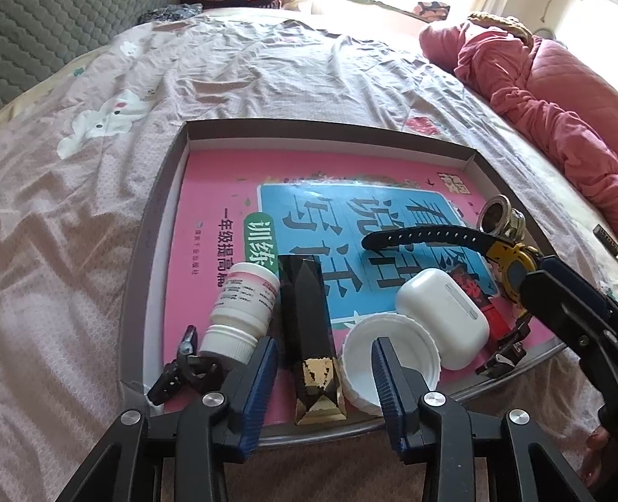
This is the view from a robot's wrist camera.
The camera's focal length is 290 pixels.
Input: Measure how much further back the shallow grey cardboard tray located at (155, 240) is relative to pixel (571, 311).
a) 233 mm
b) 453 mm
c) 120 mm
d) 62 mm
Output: d
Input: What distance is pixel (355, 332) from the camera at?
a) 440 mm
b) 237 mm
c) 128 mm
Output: c
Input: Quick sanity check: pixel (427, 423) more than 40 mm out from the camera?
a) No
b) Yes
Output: b
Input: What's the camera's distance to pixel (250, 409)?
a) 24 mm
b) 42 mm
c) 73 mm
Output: c
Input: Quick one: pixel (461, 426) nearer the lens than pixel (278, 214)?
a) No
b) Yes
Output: b
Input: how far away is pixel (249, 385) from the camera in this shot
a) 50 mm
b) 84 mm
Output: b
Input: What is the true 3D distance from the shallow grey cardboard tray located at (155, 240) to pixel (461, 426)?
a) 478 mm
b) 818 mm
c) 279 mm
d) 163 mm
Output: d
